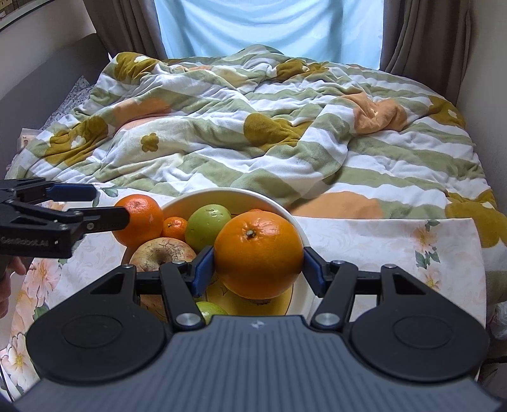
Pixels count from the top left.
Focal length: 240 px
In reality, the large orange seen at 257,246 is 2 in wide.
